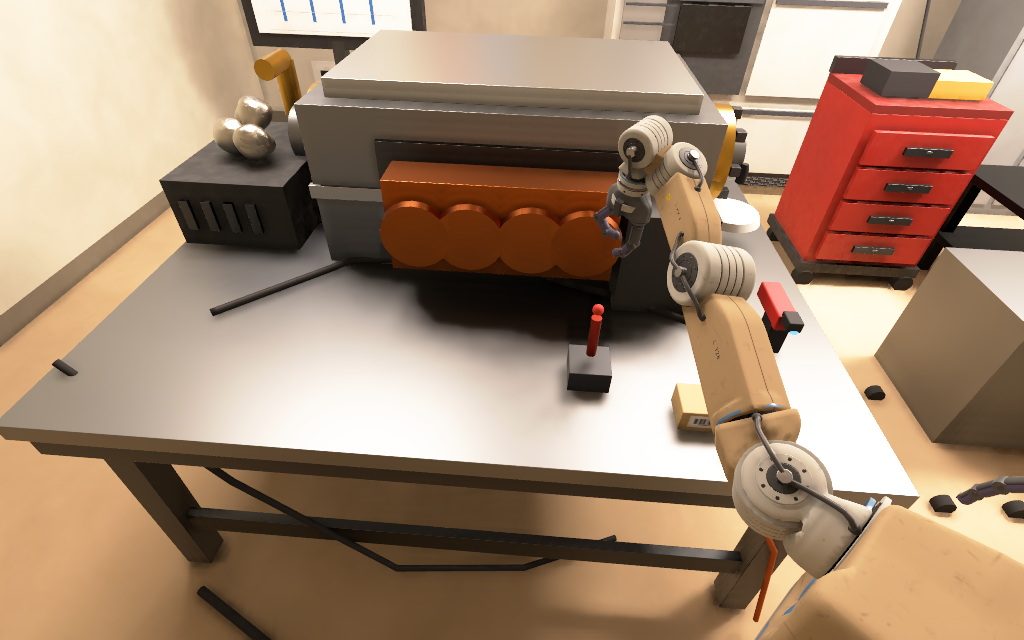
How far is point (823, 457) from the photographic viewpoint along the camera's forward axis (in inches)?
43.55

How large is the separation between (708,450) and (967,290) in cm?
165.7

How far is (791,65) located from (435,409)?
10.955ft

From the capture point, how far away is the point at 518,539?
1509 millimetres

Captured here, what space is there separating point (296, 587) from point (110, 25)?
10.651 feet

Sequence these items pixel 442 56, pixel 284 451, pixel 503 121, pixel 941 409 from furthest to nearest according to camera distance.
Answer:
1. pixel 941 409
2. pixel 442 56
3. pixel 503 121
4. pixel 284 451

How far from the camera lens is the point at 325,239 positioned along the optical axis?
1.73 meters

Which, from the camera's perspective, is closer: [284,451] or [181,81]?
[284,451]

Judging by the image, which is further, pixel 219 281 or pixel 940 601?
pixel 219 281

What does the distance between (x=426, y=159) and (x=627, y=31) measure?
8.035 feet

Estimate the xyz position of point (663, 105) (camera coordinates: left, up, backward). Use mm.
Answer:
(-386, 547, -1315)

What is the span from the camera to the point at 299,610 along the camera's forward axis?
1.59m

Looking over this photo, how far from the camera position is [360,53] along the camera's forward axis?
60.00 inches

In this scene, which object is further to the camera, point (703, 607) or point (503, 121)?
point (703, 607)

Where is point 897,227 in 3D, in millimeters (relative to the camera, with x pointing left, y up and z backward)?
(-2010, 482, -2690)

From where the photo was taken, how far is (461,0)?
396.5 cm

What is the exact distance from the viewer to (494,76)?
1374mm

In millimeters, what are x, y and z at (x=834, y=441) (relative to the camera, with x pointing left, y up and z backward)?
(-712, -268, -1139)

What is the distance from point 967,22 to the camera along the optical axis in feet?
10.94

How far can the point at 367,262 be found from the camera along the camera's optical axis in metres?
1.62

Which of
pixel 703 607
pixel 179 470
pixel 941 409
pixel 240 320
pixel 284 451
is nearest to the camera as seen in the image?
pixel 284 451

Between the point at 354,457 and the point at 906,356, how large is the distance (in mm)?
2422

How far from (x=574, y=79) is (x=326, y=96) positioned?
0.66 m
